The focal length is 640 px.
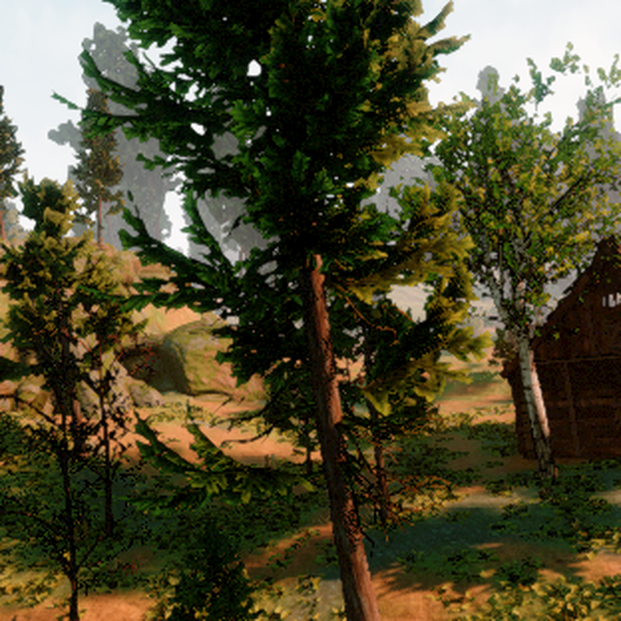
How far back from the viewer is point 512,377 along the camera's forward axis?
25.3 meters

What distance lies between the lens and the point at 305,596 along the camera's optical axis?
17.0 m

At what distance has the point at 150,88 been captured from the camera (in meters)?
11.7

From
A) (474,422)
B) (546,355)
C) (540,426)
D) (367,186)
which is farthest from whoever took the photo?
(474,422)

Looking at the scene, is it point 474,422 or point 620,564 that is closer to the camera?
point 620,564

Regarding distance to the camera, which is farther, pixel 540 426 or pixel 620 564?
pixel 540 426

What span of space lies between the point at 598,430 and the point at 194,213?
19523 millimetres

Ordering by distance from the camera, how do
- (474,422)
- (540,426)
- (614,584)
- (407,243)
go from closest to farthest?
(407,243) < (614,584) < (540,426) < (474,422)

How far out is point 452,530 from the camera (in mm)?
18475

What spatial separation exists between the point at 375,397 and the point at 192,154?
21.0 ft

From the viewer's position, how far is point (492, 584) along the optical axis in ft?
51.3

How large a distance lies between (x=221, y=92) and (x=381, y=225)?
7804mm

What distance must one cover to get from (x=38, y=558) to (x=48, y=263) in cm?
1070

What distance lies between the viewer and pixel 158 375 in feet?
140

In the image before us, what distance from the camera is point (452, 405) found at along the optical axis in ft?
135

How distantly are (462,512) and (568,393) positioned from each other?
24.9 ft

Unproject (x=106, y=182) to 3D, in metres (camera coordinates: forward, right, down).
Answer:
(61.77, -19.28, -12.47)

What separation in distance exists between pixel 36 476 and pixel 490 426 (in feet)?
67.6

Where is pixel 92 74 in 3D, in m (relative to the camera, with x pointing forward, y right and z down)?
(11.77, -3.98, -4.38)

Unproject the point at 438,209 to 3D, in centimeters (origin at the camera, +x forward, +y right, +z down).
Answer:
(1309, 273, -214)

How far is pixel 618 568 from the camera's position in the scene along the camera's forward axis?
15.0 meters

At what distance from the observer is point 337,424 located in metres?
12.4

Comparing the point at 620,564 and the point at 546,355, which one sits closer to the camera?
the point at 620,564
